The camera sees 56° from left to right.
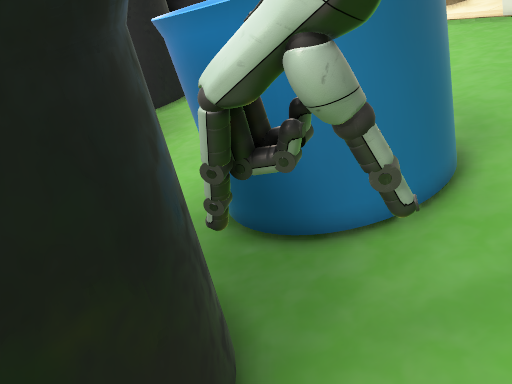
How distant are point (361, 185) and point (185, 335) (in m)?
0.369

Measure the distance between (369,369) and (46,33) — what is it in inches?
15.75

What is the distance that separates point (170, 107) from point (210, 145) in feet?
5.555

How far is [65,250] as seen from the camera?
28.2 centimetres

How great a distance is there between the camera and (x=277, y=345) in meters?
0.532

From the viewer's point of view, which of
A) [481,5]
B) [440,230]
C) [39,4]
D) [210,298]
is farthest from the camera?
[481,5]

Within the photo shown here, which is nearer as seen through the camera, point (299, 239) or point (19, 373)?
point (19, 373)

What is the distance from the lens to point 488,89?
1095 mm

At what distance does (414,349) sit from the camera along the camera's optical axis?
1.557 ft

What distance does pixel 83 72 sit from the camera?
0.988ft

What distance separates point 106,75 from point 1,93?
0.291 ft

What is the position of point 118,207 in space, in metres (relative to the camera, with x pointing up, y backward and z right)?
(-0.010, -0.322, -0.092)

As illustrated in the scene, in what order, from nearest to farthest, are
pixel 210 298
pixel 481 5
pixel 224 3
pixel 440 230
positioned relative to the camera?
1. pixel 210 298
2. pixel 224 3
3. pixel 440 230
4. pixel 481 5

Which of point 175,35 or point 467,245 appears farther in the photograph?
point 175,35

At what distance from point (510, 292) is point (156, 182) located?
39.0 centimetres

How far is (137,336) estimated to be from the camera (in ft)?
1.091

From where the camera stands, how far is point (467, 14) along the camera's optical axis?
1.936m

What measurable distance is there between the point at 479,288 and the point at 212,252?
392 millimetres

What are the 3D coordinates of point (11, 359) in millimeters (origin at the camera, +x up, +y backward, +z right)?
(-91, -259, -132)

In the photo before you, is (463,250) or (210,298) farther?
(463,250)

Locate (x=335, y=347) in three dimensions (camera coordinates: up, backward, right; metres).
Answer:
(-0.164, -0.505, 0.084)

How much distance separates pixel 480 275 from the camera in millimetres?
545

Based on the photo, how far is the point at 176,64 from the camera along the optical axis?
72.6cm
